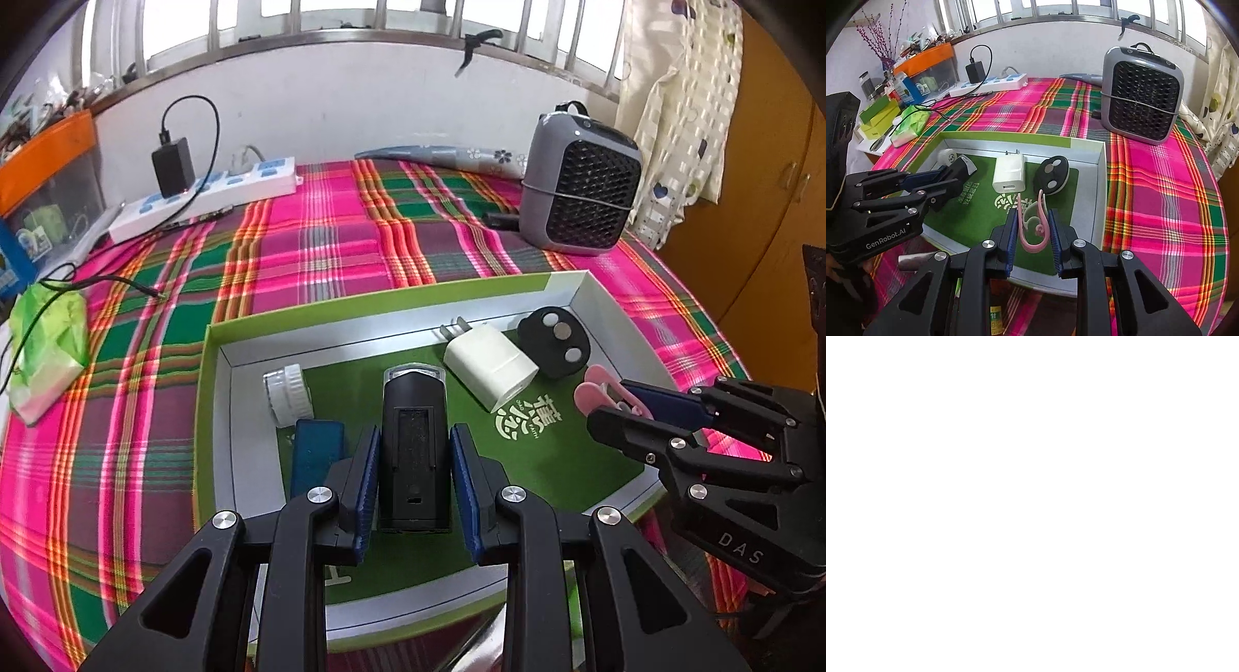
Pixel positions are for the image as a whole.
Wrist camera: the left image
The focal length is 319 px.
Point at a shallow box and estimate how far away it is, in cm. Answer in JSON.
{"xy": [362, 305], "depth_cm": 15.8}
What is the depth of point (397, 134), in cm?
47.6
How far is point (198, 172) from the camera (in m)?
0.396
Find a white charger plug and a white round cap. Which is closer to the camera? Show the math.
White charger plug: pixel (491, 367), depth ≈ 15.1 cm
White round cap: pixel (287, 393), depth ≈ 12.7 cm
Compare the depths: 12.7 < 15.1
Closer: white round cap
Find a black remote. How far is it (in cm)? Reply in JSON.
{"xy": [555, 341], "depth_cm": 17.0}
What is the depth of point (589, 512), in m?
0.125
